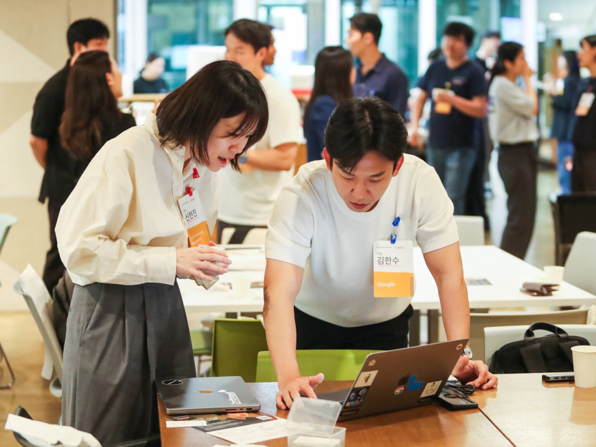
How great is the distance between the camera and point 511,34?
41.9 feet

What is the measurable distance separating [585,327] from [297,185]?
0.99 m

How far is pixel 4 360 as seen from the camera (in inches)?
163

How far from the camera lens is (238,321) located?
210 cm

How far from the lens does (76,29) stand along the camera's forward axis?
3.87 m

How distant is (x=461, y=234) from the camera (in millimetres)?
4032

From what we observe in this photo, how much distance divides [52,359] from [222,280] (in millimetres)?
747

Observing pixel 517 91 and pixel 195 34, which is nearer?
pixel 517 91

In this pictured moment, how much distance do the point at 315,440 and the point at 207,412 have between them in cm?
30

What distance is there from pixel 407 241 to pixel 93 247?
789mm

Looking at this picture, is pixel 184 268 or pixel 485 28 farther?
pixel 485 28

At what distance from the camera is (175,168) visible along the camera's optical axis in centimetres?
176

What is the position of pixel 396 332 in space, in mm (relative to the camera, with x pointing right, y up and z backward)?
(288, -318, -2075)

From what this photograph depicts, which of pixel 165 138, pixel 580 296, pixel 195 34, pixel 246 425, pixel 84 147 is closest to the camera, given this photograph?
pixel 246 425

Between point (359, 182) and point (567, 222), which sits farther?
point (567, 222)

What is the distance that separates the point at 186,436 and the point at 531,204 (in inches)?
178

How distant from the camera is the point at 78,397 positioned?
1755mm

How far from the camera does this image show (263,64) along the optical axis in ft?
12.5

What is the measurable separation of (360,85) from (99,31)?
1.79m

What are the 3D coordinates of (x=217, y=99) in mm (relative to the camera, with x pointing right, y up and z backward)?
(-192, 294, -1692)

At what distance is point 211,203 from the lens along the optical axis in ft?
6.62

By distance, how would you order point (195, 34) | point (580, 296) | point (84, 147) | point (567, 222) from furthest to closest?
point (195, 34) > point (567, 222) > point (84, 147) > point (580, 296)

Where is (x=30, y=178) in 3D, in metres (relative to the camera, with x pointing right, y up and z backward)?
(-1.87, 0.32, -4.98)
